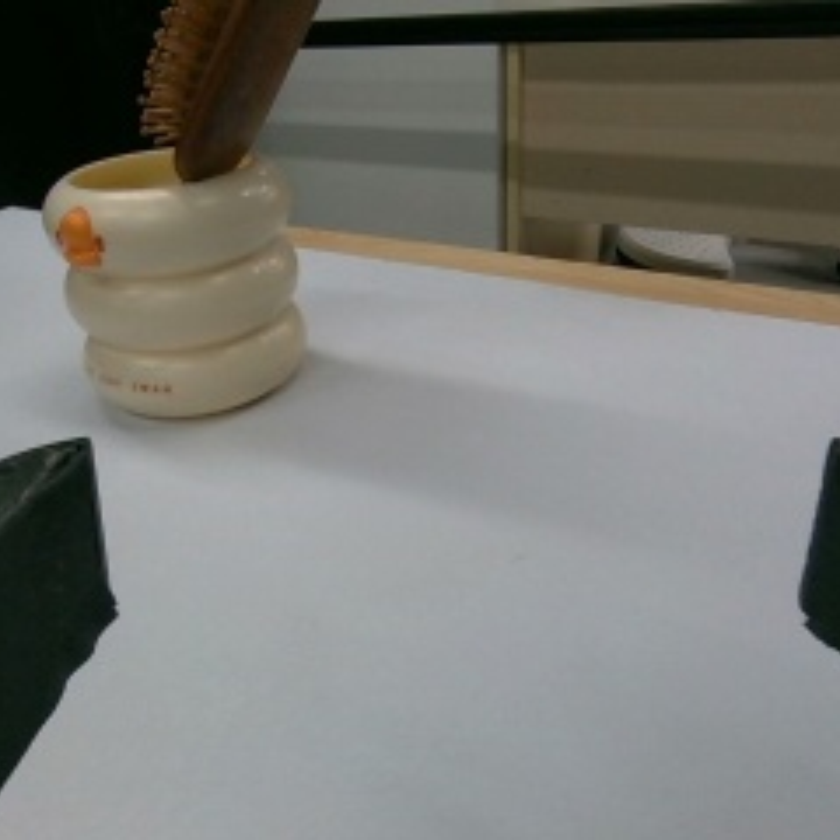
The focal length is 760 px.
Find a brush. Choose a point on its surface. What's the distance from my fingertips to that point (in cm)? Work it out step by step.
Where the fingertips would meet: at (442, 463), depth ≈ 11.2 cm
Brush: at (229, 43), depth ≈ 25.5 cm
Ahead = object depth - fingertip depth = 25.5 - 11.2 = 14.3 cm
Right of the fingertips ≈ -6.0 cm
Down from the fingertips ≈ -13.3 cm
Distance = √(ahead² + right² + down²) = √(14.3² + (-6.0)² + (-13.3)²) = 20.4 cm
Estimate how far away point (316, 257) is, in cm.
50.6
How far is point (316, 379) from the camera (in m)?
0.357
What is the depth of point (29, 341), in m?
0.424
